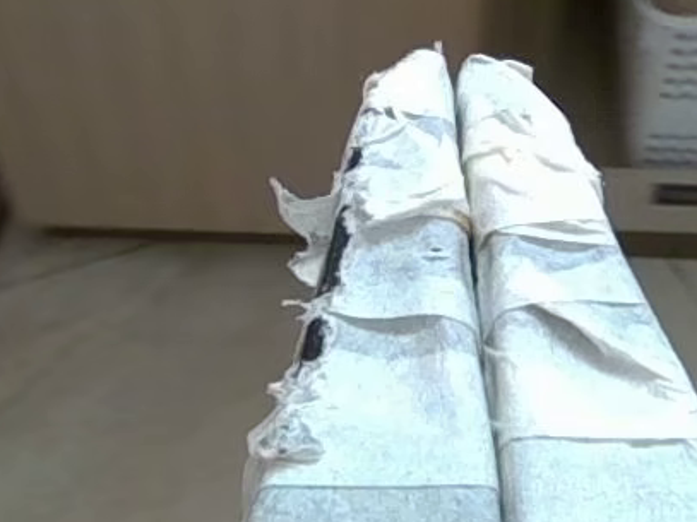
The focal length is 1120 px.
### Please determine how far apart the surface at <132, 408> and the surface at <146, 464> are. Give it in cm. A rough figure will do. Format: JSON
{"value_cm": 6}

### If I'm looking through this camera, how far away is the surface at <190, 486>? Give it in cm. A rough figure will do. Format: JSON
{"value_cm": 92}

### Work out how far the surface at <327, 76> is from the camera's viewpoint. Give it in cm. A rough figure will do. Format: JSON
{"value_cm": 87}

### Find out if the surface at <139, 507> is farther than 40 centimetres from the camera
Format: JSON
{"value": true}

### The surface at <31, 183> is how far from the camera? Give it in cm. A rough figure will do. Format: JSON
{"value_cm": 101}

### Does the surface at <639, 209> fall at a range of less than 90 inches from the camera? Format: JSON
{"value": true}

